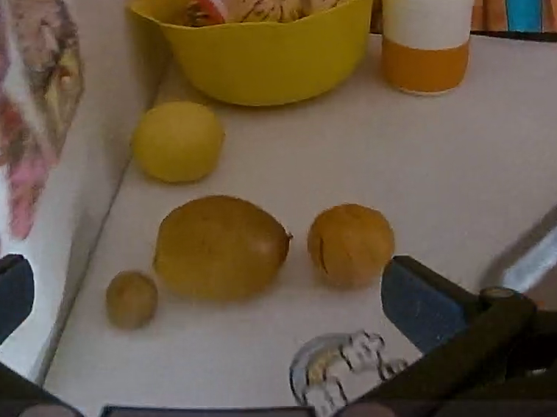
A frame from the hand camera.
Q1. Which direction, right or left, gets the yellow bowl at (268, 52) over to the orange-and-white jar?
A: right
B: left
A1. A

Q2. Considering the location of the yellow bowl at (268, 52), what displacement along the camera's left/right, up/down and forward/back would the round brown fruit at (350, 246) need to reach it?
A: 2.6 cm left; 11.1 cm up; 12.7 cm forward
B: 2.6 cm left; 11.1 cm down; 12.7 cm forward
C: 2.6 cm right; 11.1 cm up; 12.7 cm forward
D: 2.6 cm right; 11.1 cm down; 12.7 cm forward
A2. A

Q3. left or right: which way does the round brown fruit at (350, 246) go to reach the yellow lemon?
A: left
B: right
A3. A

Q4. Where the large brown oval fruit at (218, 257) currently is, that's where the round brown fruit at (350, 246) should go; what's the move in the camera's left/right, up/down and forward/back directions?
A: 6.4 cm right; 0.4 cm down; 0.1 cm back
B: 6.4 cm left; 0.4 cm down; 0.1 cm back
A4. B

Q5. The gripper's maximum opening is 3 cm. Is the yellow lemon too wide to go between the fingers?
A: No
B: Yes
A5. B

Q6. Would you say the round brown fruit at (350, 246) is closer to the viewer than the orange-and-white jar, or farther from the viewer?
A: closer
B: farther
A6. A

